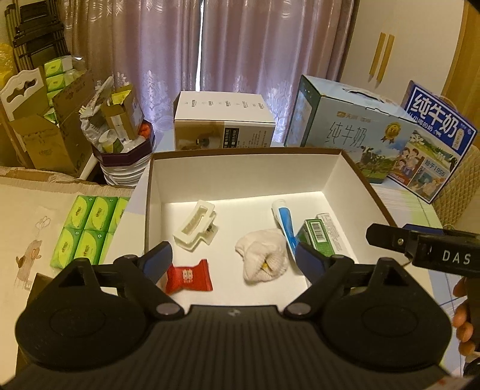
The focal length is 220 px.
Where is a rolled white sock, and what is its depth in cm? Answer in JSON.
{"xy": [264, 258], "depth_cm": 29.2}
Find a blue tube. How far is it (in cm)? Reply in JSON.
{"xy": [285, 222], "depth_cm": 36.2}
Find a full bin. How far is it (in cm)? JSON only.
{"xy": [126, 150], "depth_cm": 84.3}
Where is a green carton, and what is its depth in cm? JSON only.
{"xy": [319, 237], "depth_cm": 31.6}
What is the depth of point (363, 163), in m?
0.459
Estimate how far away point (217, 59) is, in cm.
115.2
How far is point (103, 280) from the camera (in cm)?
7.9
